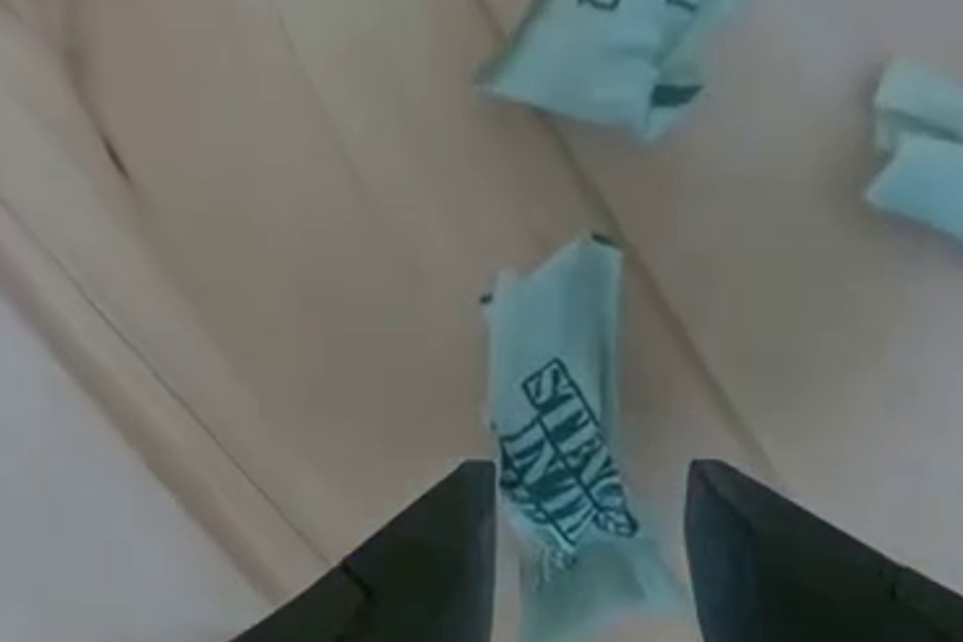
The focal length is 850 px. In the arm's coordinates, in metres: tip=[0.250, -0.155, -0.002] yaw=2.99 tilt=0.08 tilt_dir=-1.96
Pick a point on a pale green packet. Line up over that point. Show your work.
Pale green packet: at (598, 578)
Spot straight below the gripper: (591, 489)
Gap right in the image ~ 0.002 m
Gap up in the image ~ -0.015 m
Image right, in the arm's axes = (cos(yaw), sin(yaw)) = (cos(2.99), sin(2.99)) = (-0.989, 0.151)
Image up, in the arm's axes = (-sin(yaw), cos(yaw)) = (-0.151, -0.989)
Move = gap right * image right + gap up * image up = 0.002 * (-0.989, 0.151) + (-0.015) * (-0.151, -0.989) = (0.000, 0.015) m
Target = tip + move = (0.250, -0.155) + (0.000, 0.015) = (0.250, -0.140) m
Length of the move = sqrt(0.000**2 + 0.015**2) = 0.015 m
Lined up before the move (within 0.02 m)? 0.015 < 0.02, so yes
